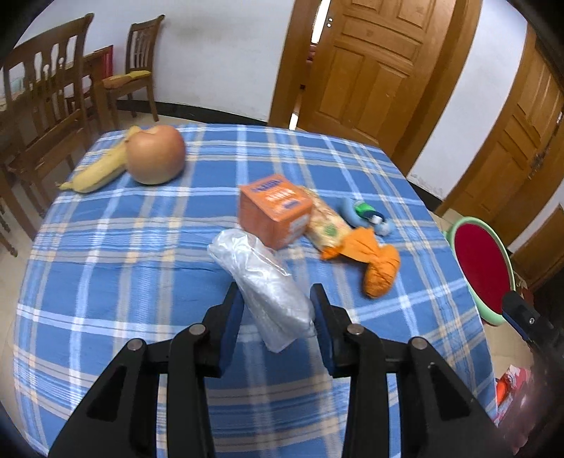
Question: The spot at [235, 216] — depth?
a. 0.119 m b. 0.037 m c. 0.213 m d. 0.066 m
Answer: c

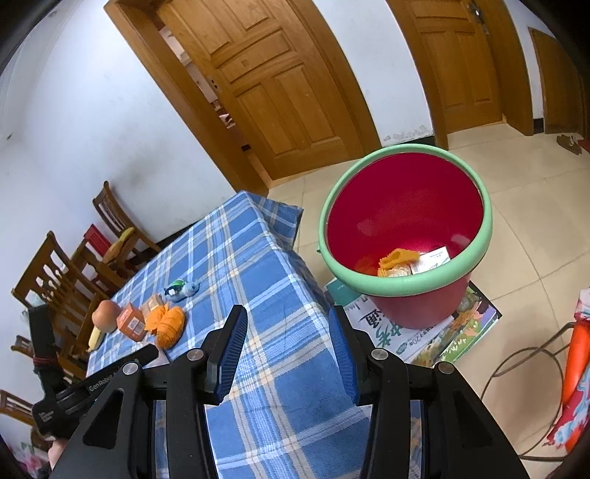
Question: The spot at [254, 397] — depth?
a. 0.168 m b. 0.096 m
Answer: a

